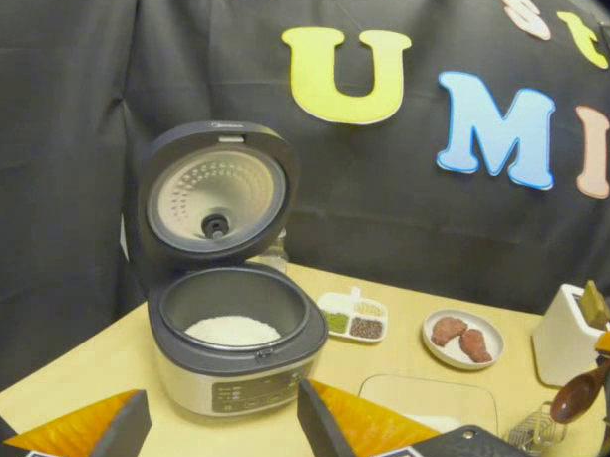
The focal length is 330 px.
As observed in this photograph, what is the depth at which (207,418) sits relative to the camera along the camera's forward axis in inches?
14.58

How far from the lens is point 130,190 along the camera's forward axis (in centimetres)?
95.9

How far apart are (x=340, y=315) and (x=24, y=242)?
2.815 feet

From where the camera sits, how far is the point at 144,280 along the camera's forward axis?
3.445ft

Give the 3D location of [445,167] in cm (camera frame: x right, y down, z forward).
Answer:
(38.7, -18.2, 78.9)

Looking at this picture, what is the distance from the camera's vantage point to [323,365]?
0.52 meters

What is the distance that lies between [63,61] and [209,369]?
1.02m

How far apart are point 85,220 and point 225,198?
2.119 feet

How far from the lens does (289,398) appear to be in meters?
0.38

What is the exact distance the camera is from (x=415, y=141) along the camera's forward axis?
2.586 feet

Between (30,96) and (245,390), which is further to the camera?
(30,96)

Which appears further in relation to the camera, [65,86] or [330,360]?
[65,86]

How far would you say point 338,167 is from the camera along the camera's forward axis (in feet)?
2.79

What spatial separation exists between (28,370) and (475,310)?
134.5cm

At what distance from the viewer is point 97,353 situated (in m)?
0.45

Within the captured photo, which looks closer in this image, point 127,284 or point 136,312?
point 136,312

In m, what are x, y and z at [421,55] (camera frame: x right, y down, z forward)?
(0.352, -0.522, 0.706)

